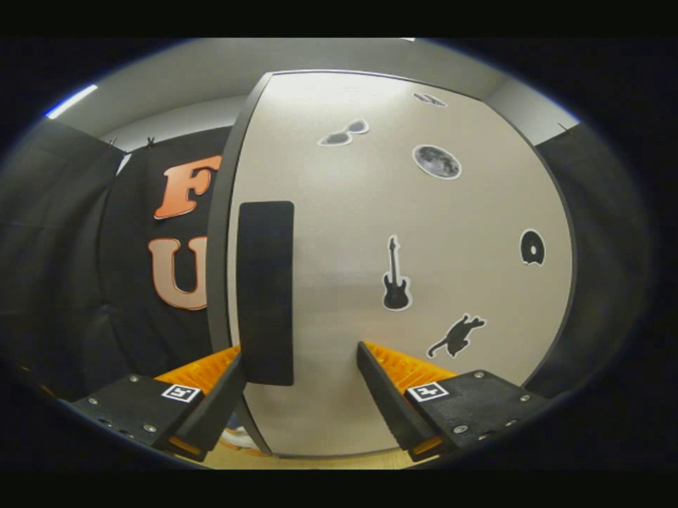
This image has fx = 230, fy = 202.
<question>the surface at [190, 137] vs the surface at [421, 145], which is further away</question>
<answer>surface at [190, 137]</answer>
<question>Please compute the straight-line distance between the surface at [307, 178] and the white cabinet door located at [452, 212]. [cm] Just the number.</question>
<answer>12.7</answer>
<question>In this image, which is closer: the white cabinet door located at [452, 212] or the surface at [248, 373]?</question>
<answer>surface at [248, 373]</answer>
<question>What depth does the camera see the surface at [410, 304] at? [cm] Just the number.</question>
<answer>16.2</answer>
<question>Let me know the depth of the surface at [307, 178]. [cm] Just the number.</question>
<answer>16.5</answer>
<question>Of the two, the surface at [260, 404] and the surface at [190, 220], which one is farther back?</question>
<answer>surface at [190, 220]</answer>
